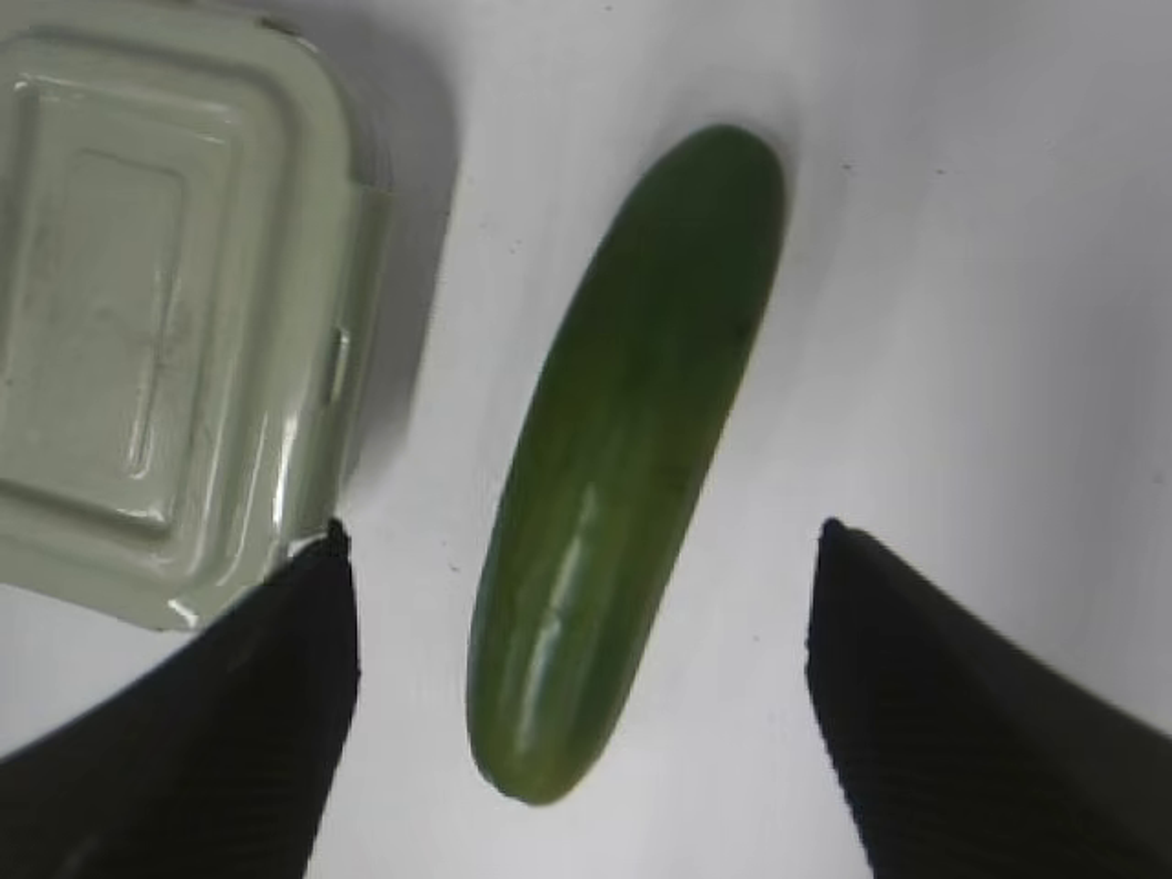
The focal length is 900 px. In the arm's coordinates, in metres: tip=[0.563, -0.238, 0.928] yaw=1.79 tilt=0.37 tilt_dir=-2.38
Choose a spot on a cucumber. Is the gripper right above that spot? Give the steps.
Cucumber: at (632, 458)
Going straight down, the gripper lands at: (654, 464)
Gap right in the picture ≈ -0.006 m
Gap up in the picture ≈ 0.001 m
Picture right, in the arm's axes = (cos(yaw), sin(yaw)) = (cos(1.79), sin(1.79)) = (-0.217, 0.976)
Picture up, in the arm's axes = (-sin(yaw), cos(yaw)) = (-0.976, -0.217)
Move = gap right × picture right + gap up × picture up = -0.006 × (-0.217, 0.976) + 0.001 × (-0.976, -0.217) = (0.000, -0.006) m
Target = tip + move = (0.563, -0.238) + (0.000, -0.006) = (0.563, -0.244) m
Length of the move = √(0.000² + (-0.006)²) = 0.006 m
Lined up (within 0.02 m)? 0.006 < 0.02, so yes
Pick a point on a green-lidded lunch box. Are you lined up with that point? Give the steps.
Green-lidded lunch box: at (176, 312)
Going straight down, the gripper lands at: (654, 464)
Gap right in the picture ≈ -0.115 m
Gap up in the picture ≈ 0.038 m
Picture right, in the arm's axes = (cos(yaw), sin(yaw)) = (cos(1.79), sin(1.79)) = (-0.217, 0.976)
Picture up, in the arm's axes = (-sin(yaw), cos(yaw)) = (-0.976, -0.217)
Move = gap right × picture right + gap up × picture up = -0.115 × (-0.217, 0.976) + 0.038 × (-0.976, -0.217) = (-0.012, -0.120) m
Target = tip + move = (0.563, -0.238) + (-0.012, -0.120) = (0.551, -0.358) m
Length of the move = √((-0.012)² + (-0.120)²) = 0.121 m
Lined up (within 0.02 m)? 0.121 ≥ 0.02, so no
